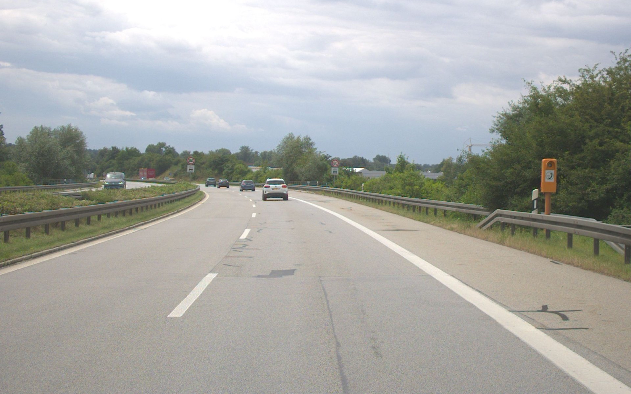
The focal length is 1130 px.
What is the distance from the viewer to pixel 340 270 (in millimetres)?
19362

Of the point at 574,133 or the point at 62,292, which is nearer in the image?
the point at 62,292

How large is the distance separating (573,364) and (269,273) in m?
10.2

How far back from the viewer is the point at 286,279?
17986 mm

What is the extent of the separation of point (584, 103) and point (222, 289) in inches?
786

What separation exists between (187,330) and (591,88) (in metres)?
25.6

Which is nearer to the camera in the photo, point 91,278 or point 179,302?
point 179,302

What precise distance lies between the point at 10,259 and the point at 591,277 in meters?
10.4

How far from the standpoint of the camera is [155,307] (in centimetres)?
1391

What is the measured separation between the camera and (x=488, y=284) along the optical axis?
1674cm

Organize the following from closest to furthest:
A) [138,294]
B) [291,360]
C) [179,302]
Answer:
[291,360], [179,302], [138,294]

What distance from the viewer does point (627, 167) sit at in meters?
29.7

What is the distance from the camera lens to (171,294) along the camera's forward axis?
610 inches

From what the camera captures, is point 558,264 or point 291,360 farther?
point 558,264

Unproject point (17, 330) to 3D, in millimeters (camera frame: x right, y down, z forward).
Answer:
(-3100, 1431, 11811)

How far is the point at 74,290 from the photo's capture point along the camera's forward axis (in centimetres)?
1628

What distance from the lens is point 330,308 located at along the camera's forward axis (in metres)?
13.7

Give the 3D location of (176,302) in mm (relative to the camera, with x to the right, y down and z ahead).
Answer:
(-1744, 1394, 14389)

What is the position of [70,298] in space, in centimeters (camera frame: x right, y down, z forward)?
(-325, 140, 1503)

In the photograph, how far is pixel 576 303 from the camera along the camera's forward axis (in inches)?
549

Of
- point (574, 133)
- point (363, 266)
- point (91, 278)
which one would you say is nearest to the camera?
point (91, 278)

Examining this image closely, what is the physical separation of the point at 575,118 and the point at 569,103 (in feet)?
7.02

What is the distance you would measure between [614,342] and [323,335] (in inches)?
110
